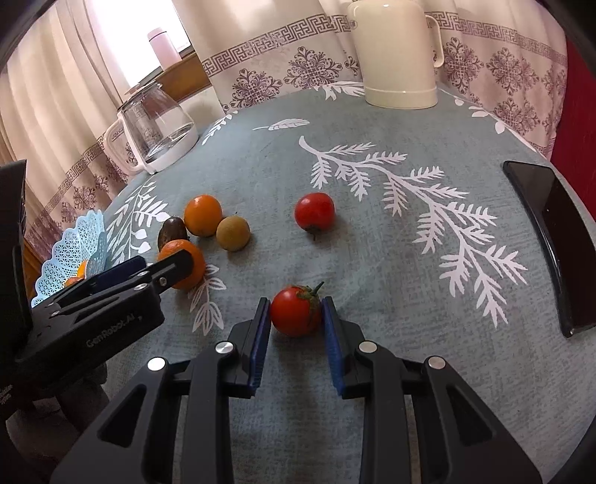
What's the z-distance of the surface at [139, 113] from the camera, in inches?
13.3 inches

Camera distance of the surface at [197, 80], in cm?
47.6 centimeters

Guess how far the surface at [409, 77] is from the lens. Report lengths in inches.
9.0 inches

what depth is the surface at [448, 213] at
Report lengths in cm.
13.6 centimeters

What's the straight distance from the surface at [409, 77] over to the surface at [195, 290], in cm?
36.9 centimeters

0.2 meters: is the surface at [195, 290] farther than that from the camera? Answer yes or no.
no

